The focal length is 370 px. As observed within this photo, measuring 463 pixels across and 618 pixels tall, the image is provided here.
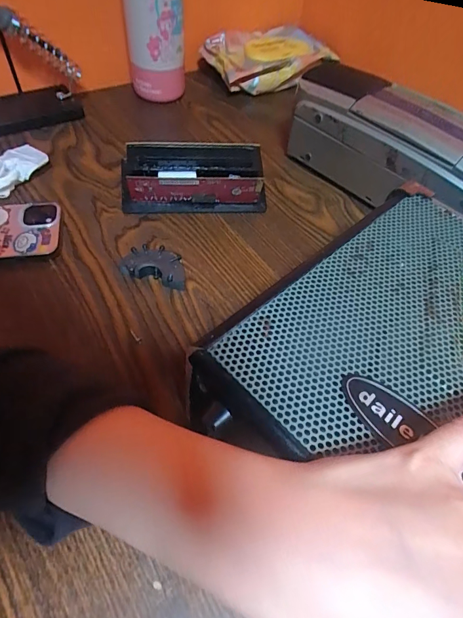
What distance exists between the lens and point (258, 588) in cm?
12.0

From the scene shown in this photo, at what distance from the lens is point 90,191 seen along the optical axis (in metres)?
0.413

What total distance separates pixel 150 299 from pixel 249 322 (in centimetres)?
15.2

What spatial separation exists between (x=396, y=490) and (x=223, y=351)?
0.097m

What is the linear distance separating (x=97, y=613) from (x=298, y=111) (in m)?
0.458

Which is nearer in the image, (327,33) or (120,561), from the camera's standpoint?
(120,561)

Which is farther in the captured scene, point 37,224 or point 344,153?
point 344,153

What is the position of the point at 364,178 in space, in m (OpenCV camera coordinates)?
(0.143, -0.140, 0.402)

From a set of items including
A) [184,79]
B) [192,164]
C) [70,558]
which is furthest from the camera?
[184,79]

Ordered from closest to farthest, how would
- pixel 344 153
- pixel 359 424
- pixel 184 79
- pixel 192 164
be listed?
pixel 359 424
pixel 192 164
pixel 344 153
pixel 184 79

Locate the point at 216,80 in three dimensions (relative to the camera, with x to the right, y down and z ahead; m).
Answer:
(-0.021, -0.314, 0.514)

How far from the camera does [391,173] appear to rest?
1.234ft

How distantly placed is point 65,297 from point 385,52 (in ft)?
1.998

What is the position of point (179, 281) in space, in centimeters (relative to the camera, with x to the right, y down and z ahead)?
(-4.6, -2.4, 33.4)

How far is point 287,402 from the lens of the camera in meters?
0.181

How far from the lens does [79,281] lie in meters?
0.341

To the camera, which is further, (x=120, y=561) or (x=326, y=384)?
(x=120, y=561)

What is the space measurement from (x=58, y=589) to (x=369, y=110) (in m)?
0.445

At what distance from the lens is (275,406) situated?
17.9 centimetres

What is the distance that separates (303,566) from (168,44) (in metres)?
0.493

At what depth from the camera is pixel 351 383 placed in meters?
0.191

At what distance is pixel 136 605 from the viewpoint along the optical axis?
209 millimetres

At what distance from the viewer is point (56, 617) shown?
20.2 cm
